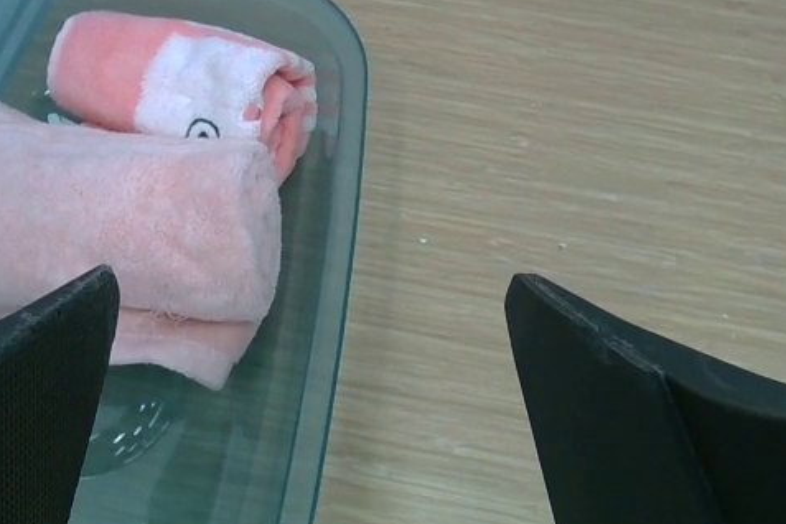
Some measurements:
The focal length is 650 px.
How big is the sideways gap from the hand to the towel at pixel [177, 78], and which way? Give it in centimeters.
8.0 centimeters left

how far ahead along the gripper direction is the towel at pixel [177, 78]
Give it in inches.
7.8 inches

